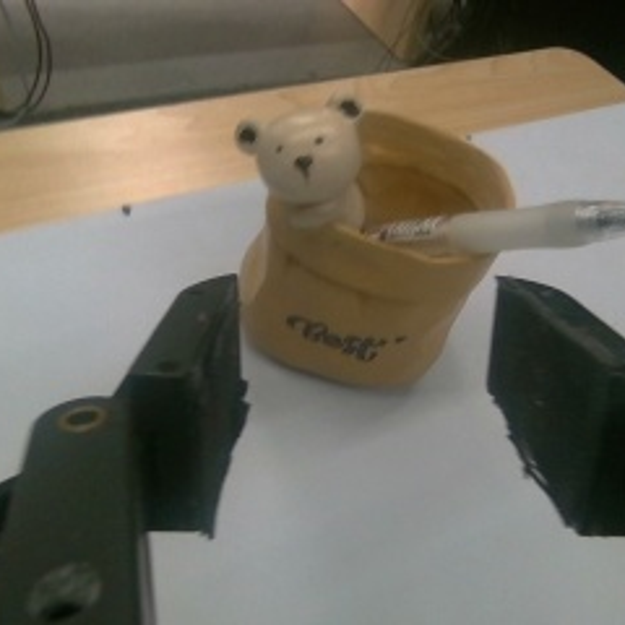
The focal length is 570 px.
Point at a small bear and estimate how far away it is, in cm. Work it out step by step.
Pixel: (308, 149)
Endpoints: (297, 114), (301, 228)
Size in pixels = √((301 − 297)² + (228 − 114)²) = 114 px
Real size ≈ 3.1 cm
Depth = focal length × real size / size in pixels = 570 × 3.1 / 114 = 15.5 cm
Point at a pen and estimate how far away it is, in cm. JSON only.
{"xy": [576, 222], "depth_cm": 13.4}
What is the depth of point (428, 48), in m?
1.393
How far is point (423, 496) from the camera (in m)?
0.200
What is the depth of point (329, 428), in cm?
21.1
